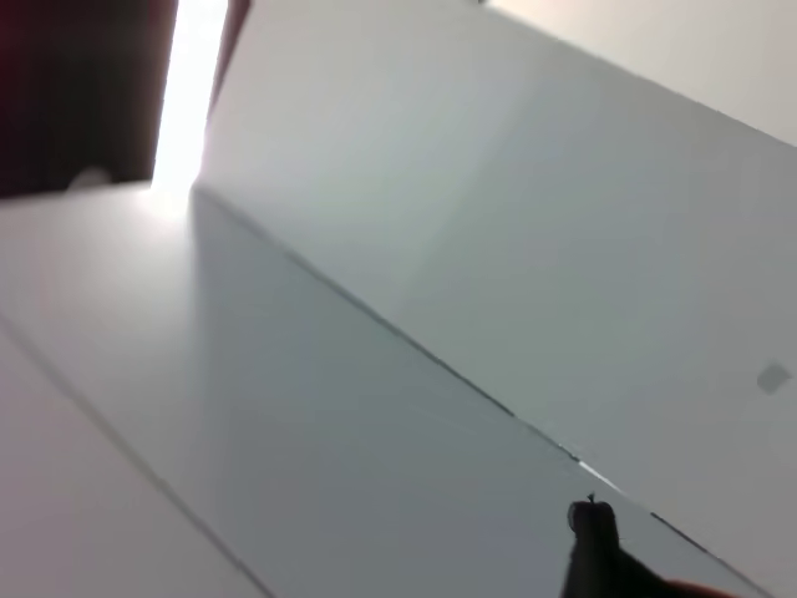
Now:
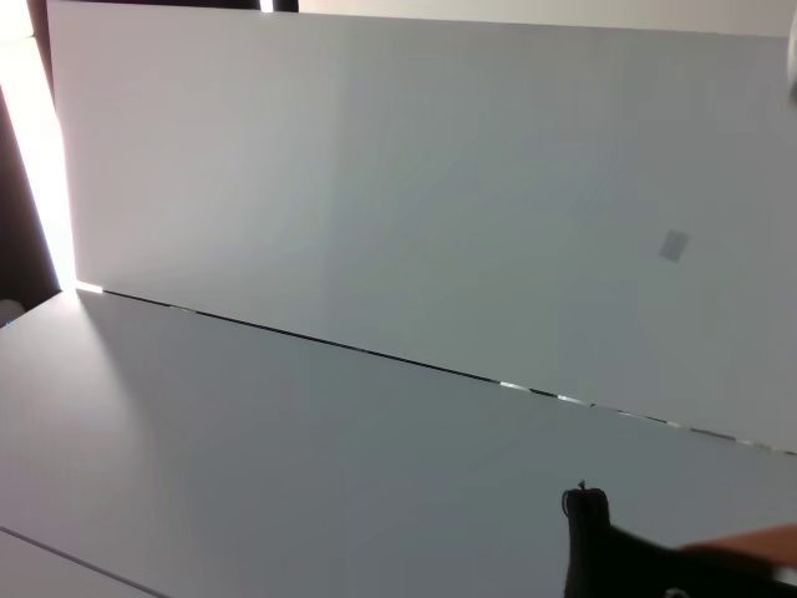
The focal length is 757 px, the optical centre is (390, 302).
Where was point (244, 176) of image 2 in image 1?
[388, 149]
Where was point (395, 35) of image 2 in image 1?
[589, 76]
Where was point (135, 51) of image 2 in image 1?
out of view
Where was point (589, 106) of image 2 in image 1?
[746, 214]
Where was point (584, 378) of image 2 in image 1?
[627, 466]
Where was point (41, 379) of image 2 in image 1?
[133, 254]
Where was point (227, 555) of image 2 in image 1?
[245, 479]
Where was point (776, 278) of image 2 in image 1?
out of view
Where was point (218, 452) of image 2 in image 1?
[266, 385]
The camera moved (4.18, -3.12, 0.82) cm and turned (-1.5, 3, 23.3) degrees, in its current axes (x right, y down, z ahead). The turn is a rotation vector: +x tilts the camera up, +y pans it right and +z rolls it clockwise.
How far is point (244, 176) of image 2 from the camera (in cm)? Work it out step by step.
Match in image 1: (388, 149)
Lens distortion: small
Corrected for the turn = (388, 149) rotated by (1.5, -3, -23.3) degrees = (284, 150)
Shift in x = 284 - 244 = 40 px
Pixels from centre = 284 - 390 = -106 px
Depth = (focal length × move right - pixels from centre × move ahead) / shift = (757 × 4.18 - (-106) × 0.82) / 40 = (3164.26 - (-86.92)) / 40 = 3251.18 / 40 = 81.3 cm
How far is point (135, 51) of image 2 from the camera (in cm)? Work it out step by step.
Match in image 1: out of view, so can't triangulate
Depth ≈ 80.3 cm
